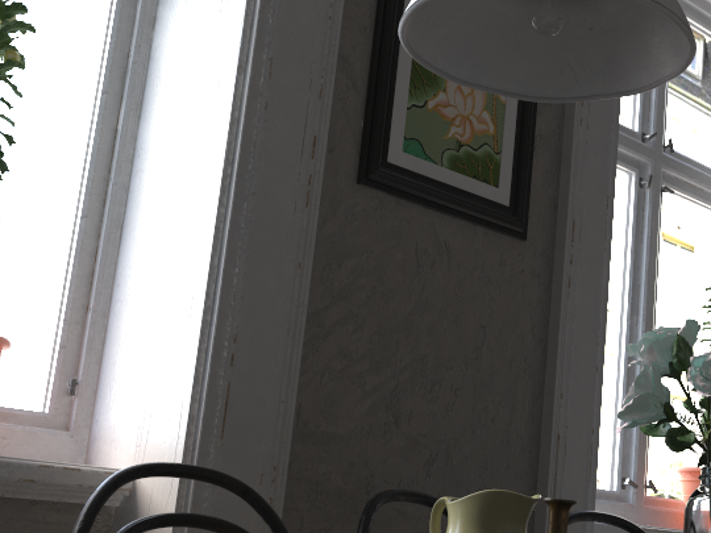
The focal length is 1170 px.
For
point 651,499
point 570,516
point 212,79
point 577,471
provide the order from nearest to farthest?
1. point 212,79
2. point 570,516
3. point 577,471
4. point 651,499

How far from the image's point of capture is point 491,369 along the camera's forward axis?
8.77 feet

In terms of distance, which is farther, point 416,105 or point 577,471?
point 577,471

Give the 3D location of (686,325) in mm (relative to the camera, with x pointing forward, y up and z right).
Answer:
(1495, -78, 434)

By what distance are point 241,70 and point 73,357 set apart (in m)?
0.69

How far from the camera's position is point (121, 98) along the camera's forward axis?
260 centimetres

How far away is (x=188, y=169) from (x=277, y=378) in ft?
1.50

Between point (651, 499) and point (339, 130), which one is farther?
point (651, 499)

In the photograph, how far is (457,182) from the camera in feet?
8.69

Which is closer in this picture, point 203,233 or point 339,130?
point 203,233

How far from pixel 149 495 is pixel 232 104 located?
0.75m

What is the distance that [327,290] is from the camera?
2395 millimetres

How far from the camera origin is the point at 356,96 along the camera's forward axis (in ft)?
8.19

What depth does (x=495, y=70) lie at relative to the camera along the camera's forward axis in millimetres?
1643

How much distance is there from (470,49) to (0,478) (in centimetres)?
114

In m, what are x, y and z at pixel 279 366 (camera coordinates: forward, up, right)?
(2.27, -0.19, -0.14)

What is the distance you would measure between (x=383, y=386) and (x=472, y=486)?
34 centimetres

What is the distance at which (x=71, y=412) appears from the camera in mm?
2448

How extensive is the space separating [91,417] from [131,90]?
27.7 inches

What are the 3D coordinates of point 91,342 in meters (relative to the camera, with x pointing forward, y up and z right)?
(2.47, -0.16, -0.54)

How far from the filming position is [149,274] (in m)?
2.40

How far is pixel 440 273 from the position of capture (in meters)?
2.60

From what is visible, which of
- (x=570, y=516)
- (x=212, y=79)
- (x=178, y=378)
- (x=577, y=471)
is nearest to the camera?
(x=178, y=378)
